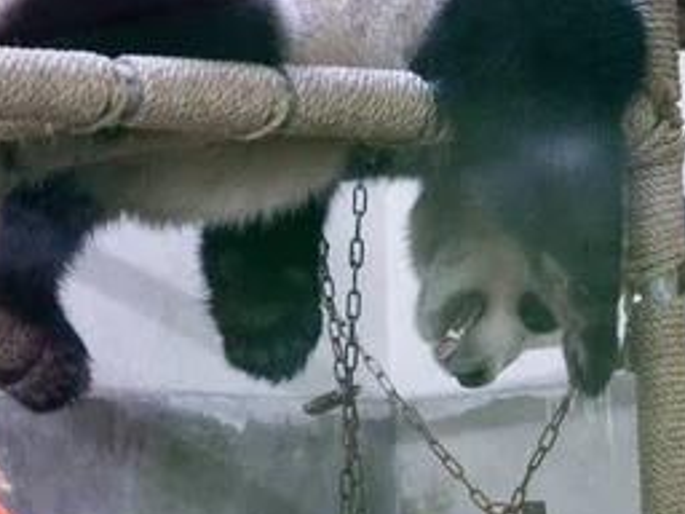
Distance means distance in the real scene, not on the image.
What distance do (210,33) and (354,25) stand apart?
0.48 metres

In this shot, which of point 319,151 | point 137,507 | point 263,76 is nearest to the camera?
point 263,76

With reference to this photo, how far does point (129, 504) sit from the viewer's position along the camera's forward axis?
25.1ft

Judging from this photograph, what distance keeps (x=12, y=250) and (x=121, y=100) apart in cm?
130

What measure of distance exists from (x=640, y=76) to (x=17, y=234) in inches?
36.7

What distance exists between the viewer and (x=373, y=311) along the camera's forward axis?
8786 mm

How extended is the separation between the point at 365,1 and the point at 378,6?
0.02 m

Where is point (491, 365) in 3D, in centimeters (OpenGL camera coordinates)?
(20, -15, -593)

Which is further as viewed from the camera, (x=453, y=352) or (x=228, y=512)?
(x=228, y=512)

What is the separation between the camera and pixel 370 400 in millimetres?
8679

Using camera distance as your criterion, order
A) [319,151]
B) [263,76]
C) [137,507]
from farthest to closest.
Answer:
1. [137,507]
2. [319,151]
3. [263,76]

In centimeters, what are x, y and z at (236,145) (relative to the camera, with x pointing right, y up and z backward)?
(-13, 14, -540)

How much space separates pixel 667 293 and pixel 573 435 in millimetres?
3225

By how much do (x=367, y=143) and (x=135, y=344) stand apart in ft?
8.93

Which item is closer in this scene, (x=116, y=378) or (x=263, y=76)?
(x=263, y=76)

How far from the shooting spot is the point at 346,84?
15.3 ft

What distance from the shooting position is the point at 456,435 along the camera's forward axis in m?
8.49

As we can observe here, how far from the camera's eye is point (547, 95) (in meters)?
4.96

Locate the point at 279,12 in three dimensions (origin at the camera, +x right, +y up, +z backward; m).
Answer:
(-0.07, 0.28, -5.11)

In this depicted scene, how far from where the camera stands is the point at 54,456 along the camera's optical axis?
24.3 feet

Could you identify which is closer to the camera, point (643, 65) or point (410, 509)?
point (643, 65)

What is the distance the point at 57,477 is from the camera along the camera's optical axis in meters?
7.40

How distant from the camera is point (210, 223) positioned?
5754 millimetres
